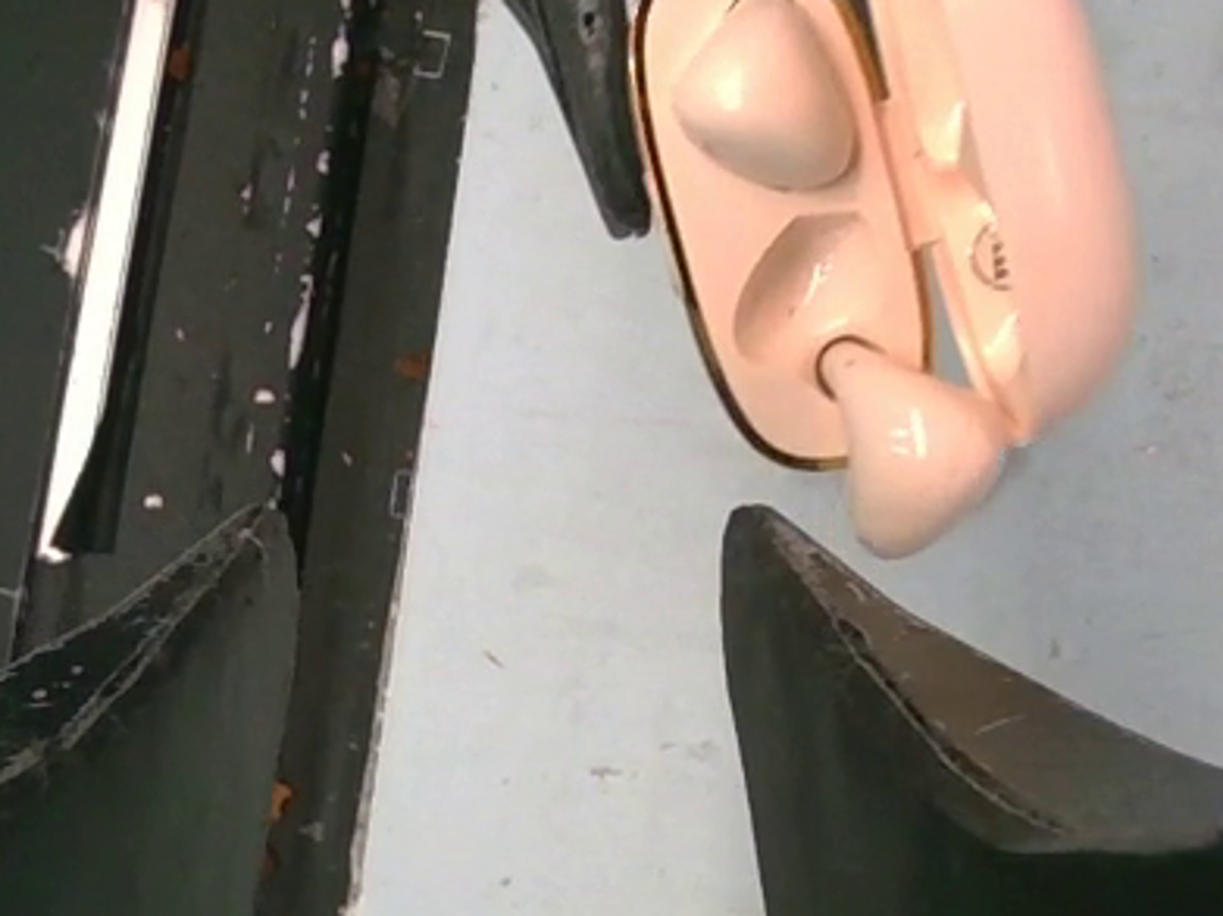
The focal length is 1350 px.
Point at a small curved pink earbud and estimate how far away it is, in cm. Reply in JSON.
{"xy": [924, 432], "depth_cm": 12.0}
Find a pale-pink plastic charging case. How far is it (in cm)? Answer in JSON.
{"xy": [971, 217], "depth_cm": 12.0}
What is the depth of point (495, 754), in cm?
33.7
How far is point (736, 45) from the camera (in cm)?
12.4
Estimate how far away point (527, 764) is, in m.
0.337
